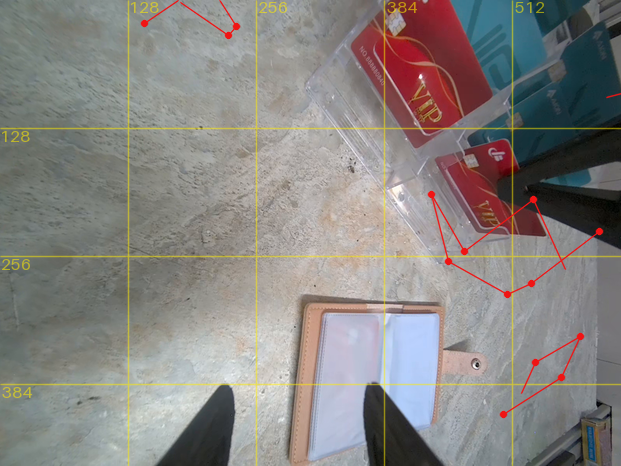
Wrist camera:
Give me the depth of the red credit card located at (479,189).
22 centimetres
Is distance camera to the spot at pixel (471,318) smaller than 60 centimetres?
Yes
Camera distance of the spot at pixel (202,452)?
6 centimetres
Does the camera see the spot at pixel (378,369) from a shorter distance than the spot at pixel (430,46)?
No
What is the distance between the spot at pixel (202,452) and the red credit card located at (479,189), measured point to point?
25 centimetres
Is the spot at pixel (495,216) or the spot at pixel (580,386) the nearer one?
The spot at pixel (495,216)
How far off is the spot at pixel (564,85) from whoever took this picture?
19 centimetres
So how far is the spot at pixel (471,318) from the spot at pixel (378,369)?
15 centimetres
